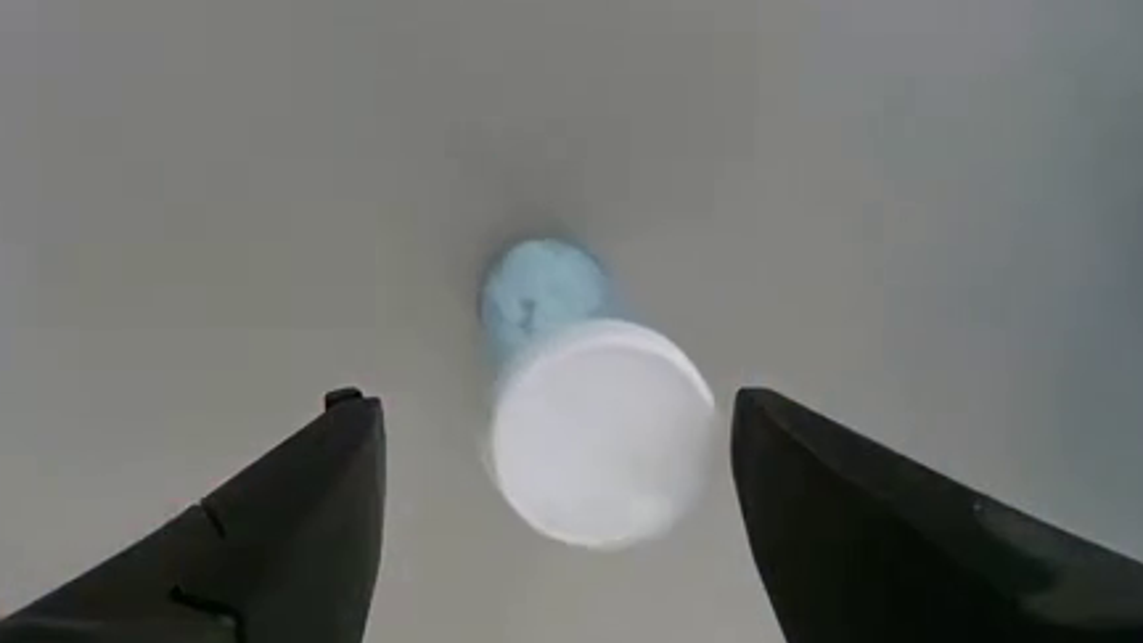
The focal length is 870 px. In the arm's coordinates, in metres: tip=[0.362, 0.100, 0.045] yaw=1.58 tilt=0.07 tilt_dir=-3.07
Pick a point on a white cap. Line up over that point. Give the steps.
White cap: at (601, 435)
Where the gripper would land: (582, 440)
Error right in the picture ≈ 0.001 m
Error up in the picture ≈ 0.005 m
Picture right, in the arm's axes = (cos(yaw), sin(yaw)) = (cos(1.58), sin(1.58)) = (-0.009, 1.000)
Picture up, in the arm's axes = (-sin(yaw), cos(yaw)) = (-1.000, -0.009)
Move = error right * picture right + error up * picture up = 0.001 * (-0.009, 1.000) + 0.005 * (-1.000, -0.009) = (-0.005, 0.001) m
Target = tip + move = (0.362, 0.100) + (-0.005, 0.001) = (0.357, 0.101) m
Distance to move = sqrt((-0.005)^2 + 0.001^2) = 0.005 m
Lined up before moving (within 0.02 m)? 0.005 < 0.02, so yes
